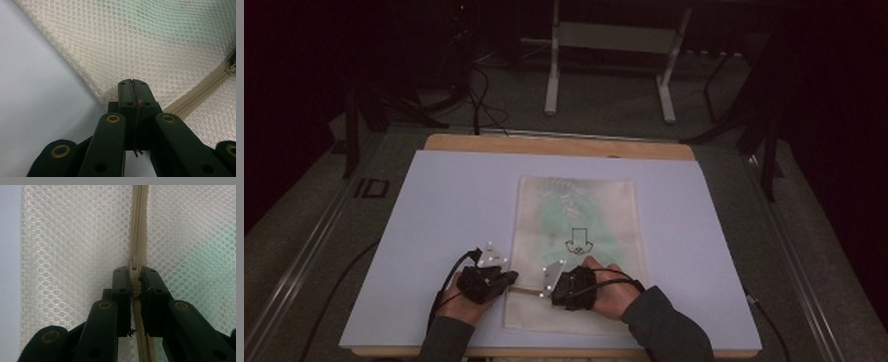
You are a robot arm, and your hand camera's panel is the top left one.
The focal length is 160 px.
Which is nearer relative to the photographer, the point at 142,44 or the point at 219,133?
the point at 219,133

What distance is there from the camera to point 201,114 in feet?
0.35

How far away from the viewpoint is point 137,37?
135 millimetres

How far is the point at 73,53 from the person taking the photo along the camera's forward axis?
0.12 meters

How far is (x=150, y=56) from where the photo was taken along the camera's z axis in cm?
12.9

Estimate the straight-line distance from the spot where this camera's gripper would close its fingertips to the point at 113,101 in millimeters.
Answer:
18

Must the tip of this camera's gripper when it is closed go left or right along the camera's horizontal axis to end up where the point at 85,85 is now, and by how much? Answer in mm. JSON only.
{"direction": "left", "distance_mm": 32}

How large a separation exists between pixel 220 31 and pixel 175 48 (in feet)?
0.16

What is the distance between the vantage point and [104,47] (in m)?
0.13

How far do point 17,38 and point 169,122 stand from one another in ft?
0.42

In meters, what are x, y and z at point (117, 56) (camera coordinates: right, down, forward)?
(0.000, -0.025, 0.127)

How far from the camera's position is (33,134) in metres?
0.10

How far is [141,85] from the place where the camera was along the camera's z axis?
3.67 inches

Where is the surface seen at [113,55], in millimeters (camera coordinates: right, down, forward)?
(-4, -26, 127)

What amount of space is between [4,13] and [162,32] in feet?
0.45

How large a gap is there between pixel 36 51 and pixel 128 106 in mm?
91

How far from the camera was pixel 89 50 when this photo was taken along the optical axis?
0.12m

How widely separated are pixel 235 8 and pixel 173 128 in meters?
0.16

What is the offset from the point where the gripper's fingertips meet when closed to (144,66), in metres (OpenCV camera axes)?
(0.012, -0.025, 0.012)

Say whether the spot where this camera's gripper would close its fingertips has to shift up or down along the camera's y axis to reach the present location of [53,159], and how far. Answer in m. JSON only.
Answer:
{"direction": "down", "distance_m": 0.017}

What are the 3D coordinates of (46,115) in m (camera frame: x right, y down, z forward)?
(-0.047, 0.018, 0.105)

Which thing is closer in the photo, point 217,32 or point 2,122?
point 2,122

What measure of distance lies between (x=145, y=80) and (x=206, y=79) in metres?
0.05

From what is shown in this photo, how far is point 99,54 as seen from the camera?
125 mm

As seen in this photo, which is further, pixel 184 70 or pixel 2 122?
pixel 184 70
